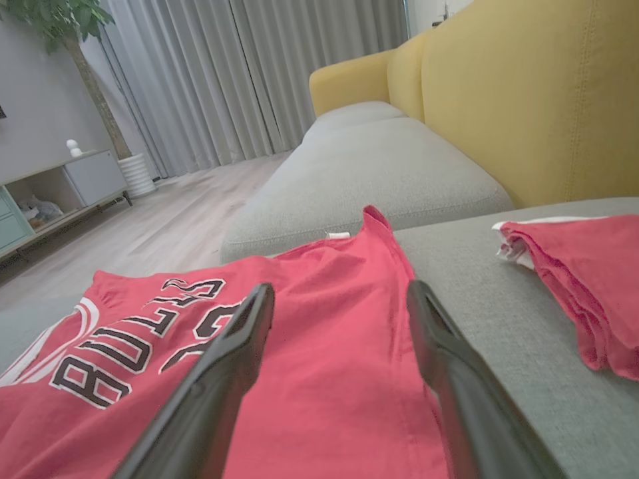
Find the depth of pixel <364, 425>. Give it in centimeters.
The depth is 17 centimeters.
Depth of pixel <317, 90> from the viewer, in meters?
The camera is 2.69 meters from pixel <317, 90>.
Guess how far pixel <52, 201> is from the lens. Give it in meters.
Looks like 2.45 meters.
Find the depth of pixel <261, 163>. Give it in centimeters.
About 332 centimeters.
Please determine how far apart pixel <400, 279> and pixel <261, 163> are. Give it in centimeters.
Close to 321 centimeters.
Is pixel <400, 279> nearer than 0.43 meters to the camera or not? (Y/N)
Y.
